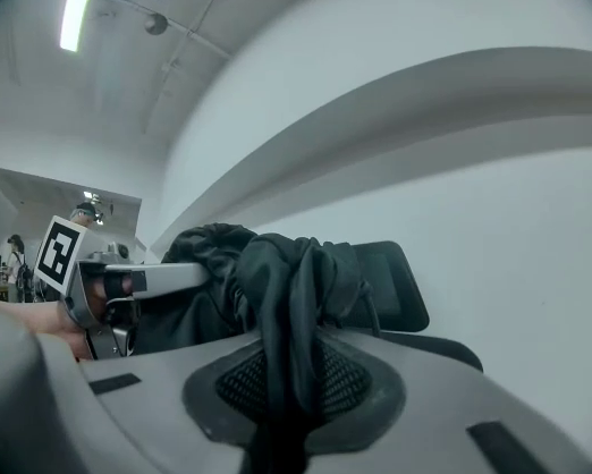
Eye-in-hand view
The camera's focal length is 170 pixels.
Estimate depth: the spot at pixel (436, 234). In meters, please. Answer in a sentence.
The spot at pixel (436, 234) is at a depth of 0.272 meters.
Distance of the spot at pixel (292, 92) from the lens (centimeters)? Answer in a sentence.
The distance from the camera to the spot at pixel (292, 92) is 36.5 centimeters.
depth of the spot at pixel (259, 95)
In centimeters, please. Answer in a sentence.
The distance from the camera to the spot at pixel (259, 95) is 47.1 centimeters.
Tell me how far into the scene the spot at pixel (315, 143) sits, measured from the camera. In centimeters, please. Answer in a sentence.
Along the camera's viewing axis, the spot at pixel (315, 143) is 41.2 centimeters out.
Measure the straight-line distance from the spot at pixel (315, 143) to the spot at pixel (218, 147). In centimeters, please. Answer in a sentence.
The spot at pixel (218, 147) lies at a distance from the spot at pixel (315, 143) of about 41.7 centimeters.
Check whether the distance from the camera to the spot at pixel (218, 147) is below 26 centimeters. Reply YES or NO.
NO
